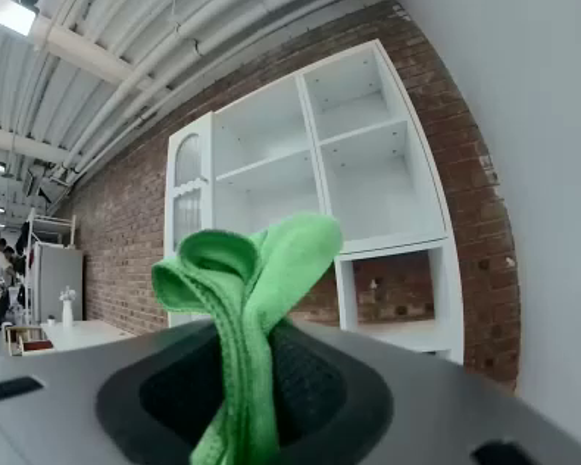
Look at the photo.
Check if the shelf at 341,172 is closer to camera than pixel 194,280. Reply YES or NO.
NO
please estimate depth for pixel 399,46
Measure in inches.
33.2in
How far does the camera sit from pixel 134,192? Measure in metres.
1.673m
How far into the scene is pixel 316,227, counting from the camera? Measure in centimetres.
11.5cm
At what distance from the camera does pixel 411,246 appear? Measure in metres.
0.534m
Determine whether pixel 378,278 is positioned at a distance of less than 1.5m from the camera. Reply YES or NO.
YES
